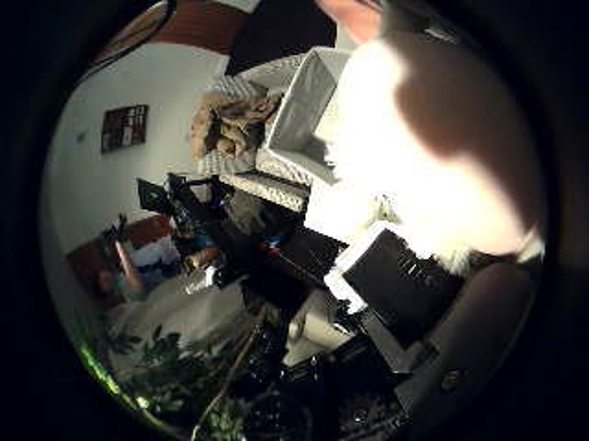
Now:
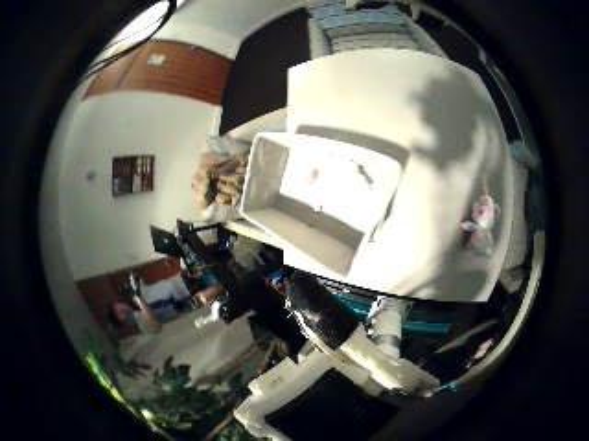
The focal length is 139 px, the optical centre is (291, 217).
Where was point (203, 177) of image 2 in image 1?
[204, 119]
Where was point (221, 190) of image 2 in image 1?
[225, 135]
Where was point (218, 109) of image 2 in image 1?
[224, 58]
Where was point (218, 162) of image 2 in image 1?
[223, 104]
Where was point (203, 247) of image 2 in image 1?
[197, 203]
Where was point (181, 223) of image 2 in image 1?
[172, 176]
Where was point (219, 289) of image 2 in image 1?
[215, 252]
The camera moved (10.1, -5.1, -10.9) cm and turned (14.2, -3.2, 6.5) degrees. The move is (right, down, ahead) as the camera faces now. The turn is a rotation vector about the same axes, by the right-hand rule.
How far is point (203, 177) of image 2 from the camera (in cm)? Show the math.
In image 1: (204, 119)
Lens distortion: too large to triangulate
Depth ≈ 78.1 cm
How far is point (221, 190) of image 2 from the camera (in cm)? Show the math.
In image 1: (225, 135)
Lens distortion: too large to triangulate
Depth ≈ 88.1 cm
